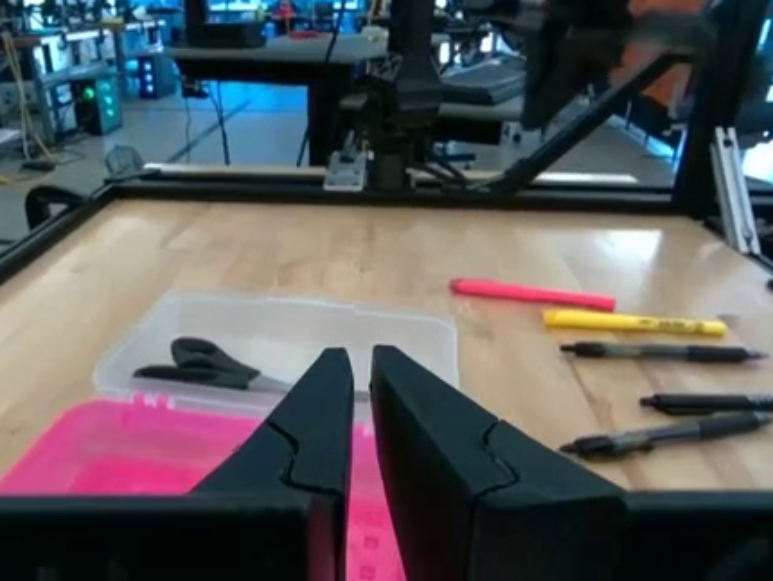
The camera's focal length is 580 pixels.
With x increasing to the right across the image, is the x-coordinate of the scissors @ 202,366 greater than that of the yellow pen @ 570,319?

no

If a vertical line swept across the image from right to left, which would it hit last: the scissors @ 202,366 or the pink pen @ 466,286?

the scissors

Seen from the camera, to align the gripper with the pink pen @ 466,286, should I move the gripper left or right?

right

